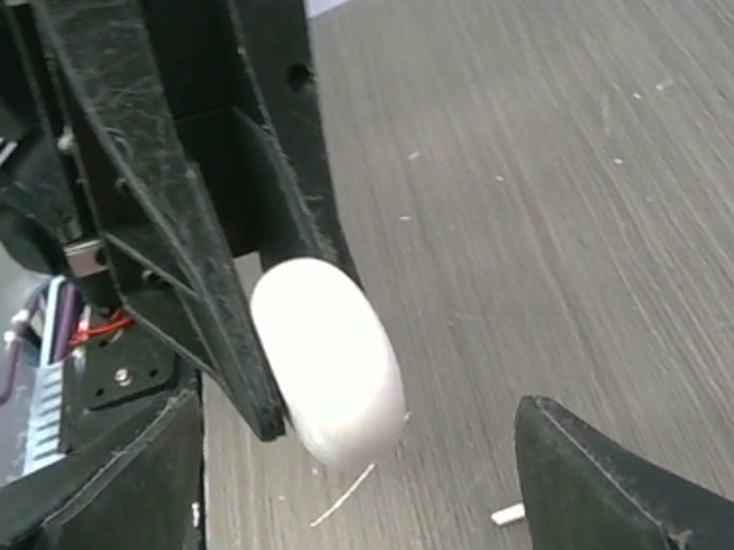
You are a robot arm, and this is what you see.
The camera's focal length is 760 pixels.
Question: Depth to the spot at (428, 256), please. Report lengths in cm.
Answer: Depth: 47.2 cm.

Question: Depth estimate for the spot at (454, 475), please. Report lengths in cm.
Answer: 38.1 cm, roughly.

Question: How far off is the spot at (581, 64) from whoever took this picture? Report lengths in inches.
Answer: Roughly 20.7 in from the viewpoint.

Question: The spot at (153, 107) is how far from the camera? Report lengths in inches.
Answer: Approximately 7.1 in.

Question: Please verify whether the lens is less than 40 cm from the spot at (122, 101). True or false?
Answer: true

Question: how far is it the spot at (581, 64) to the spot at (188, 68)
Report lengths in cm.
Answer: It's about 38.3 cm.

